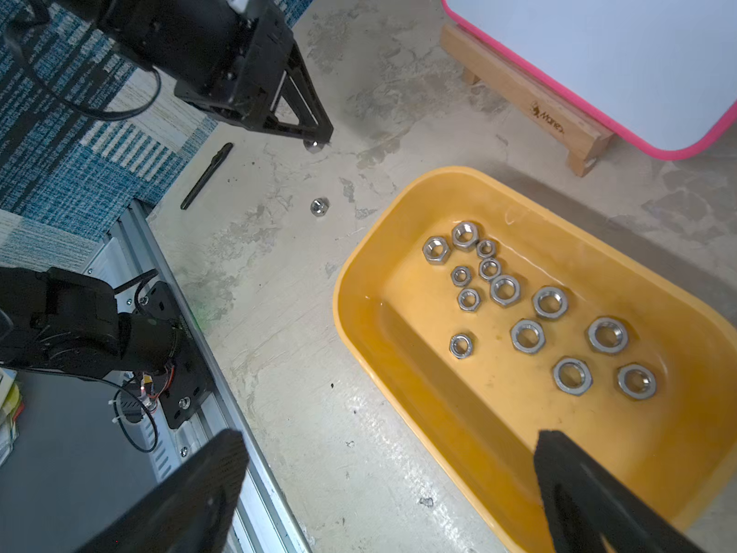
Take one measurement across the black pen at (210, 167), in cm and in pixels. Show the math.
Physical size: about 13.0 cm
Opposite edges: (180, 208), (230, 143)
Size in pixels = sqrt((230 - 180)^2 + (208 - 143)^2) = 82 px
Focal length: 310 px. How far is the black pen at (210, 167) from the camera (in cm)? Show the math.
Distance from the camera = focal length * physical size / size in pixels = 310 * 13.0 / 82 = 49.1 cm
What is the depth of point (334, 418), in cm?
30.6
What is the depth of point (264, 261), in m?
0.41
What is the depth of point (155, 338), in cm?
37.8
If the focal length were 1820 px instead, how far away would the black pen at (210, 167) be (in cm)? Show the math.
Distance from the camera = focal length * physical size / size in pixels = 1820 * 13.0 / 82 = 288.5 cm
